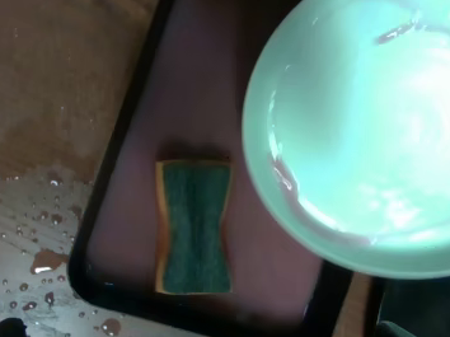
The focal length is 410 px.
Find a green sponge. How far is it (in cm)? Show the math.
Pixel: (191, 181)
Edges: (193, 160), (193, 293)
Size in pixels = 293 - 160 = 133 px
Actual size ≈ 8.9 cm
Distance from the camera = focal length × actual size / size in pixels = 410 × 8.9 / 133 = 27.4 cm
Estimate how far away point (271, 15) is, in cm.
30.9
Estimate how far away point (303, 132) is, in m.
0.227
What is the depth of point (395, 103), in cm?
22.5
